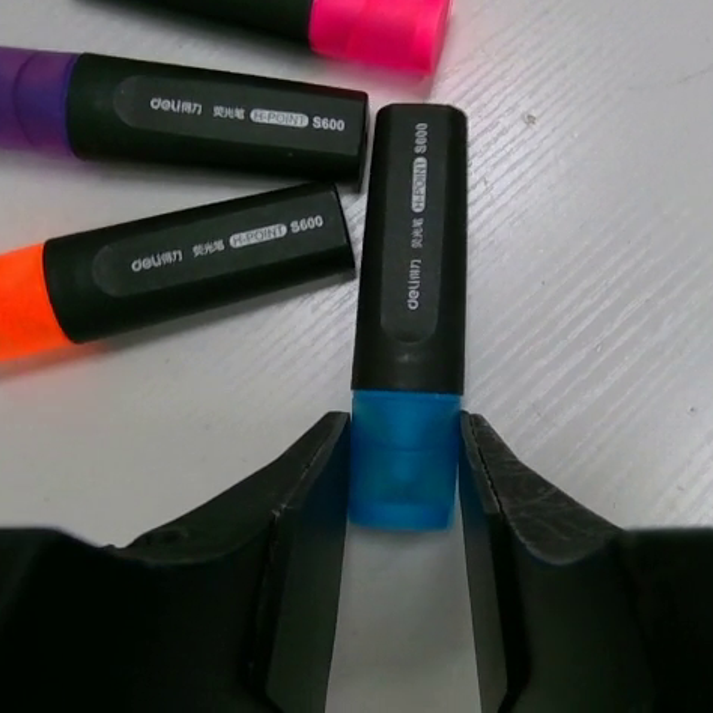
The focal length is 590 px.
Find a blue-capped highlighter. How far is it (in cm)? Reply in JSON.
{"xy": [411, 328], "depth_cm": 13.7}
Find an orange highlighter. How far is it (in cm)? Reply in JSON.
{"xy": [94, 285], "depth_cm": 13.9}
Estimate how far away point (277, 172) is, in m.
0.152
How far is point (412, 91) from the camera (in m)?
0.159
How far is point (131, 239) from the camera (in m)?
0.140
